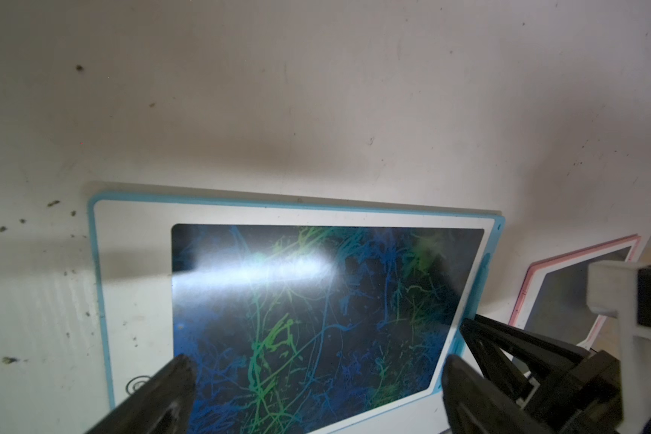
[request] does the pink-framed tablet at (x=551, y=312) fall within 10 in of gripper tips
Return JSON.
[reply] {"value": false}
